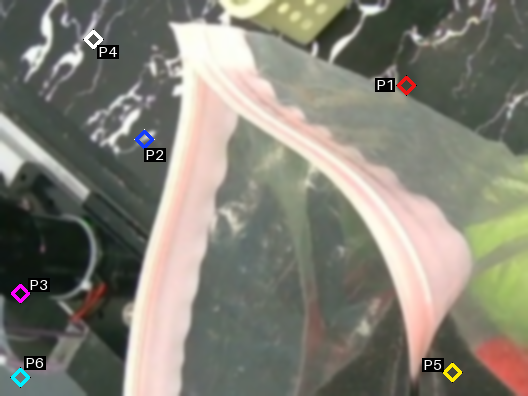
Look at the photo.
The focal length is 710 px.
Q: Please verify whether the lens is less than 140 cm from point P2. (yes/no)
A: yes
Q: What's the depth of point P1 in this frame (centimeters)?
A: ~47.0 cm
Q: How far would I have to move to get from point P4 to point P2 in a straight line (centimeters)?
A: ~10.6 cm
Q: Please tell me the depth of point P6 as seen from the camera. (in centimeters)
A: ~62.8 cm
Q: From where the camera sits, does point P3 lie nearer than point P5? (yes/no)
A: no
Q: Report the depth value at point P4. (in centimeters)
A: ~63.4 cm
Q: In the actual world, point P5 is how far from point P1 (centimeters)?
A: ~39.2 cm
